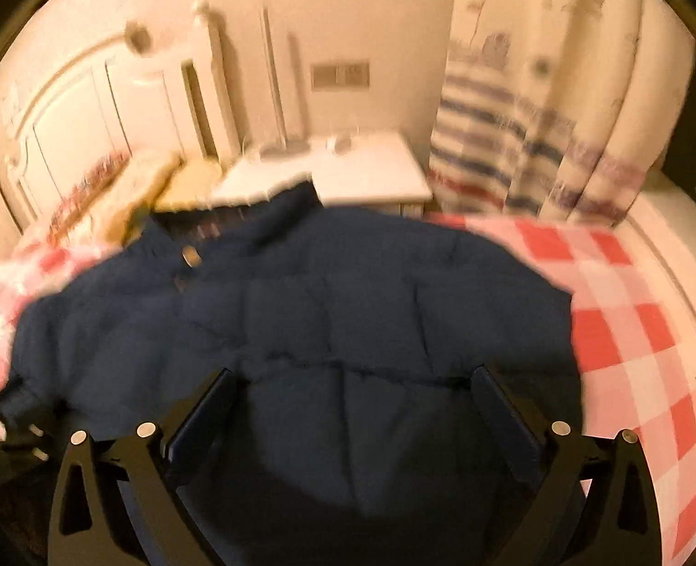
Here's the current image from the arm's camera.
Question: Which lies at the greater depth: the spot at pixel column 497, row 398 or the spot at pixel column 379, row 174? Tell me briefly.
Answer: The farther one is the spot at pixel column 379, row 174.

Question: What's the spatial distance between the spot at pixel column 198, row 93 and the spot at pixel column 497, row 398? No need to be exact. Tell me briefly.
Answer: approx 40 inches

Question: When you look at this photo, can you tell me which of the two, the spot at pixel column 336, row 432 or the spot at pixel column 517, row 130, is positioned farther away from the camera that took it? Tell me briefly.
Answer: It would be the spot at pixel column 517, row 130.

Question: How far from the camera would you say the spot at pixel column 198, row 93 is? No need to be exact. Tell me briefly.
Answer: I'd estimate 26 inches.

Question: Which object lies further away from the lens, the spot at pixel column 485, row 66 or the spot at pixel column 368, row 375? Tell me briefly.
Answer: The spot at pixel column 485, row 66 is further away.

